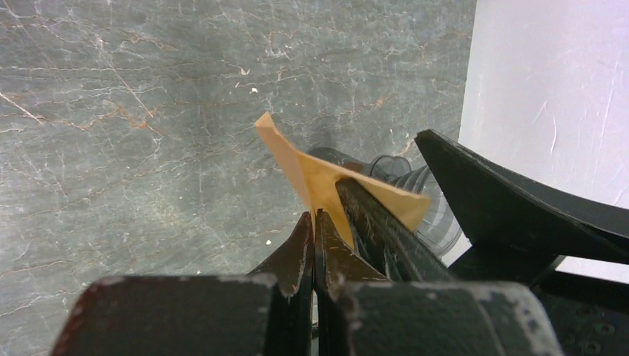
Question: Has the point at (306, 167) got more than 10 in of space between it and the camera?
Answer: no

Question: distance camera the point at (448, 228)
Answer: 13.8 in

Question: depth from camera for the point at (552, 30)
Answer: 24.2 in

